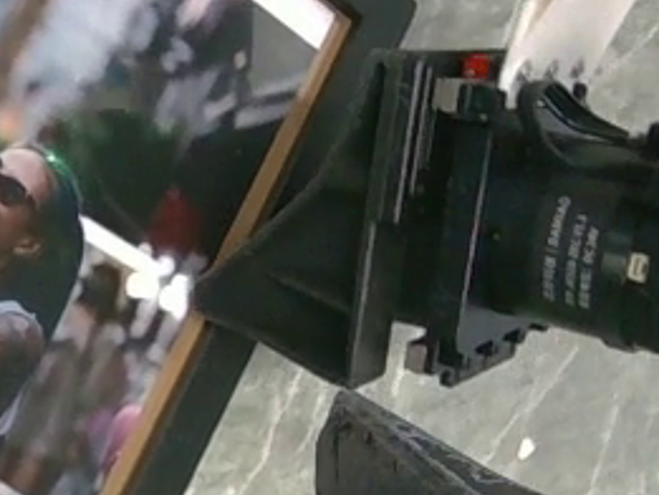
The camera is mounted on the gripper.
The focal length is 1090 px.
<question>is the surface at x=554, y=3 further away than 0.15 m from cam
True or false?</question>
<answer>True.</answer>
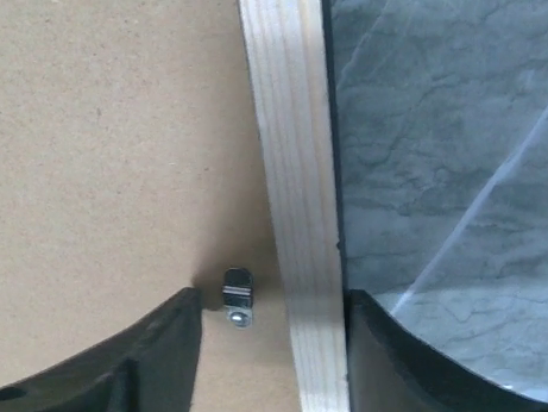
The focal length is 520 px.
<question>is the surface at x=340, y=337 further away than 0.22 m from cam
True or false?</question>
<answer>False.</answer>
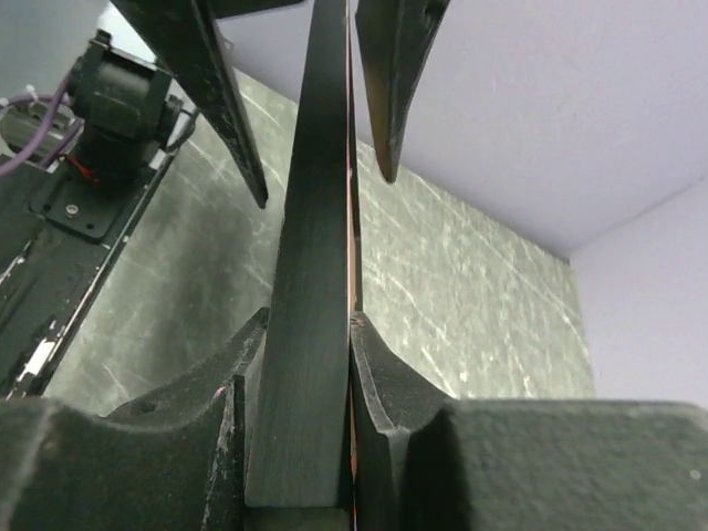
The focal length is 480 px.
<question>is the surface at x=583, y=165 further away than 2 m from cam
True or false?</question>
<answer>False.</answer>
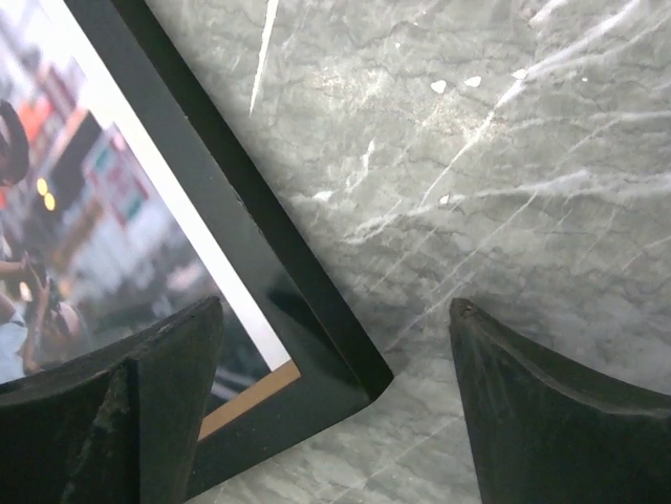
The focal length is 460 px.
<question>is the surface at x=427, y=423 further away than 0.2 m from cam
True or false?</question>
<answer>False.</answer>
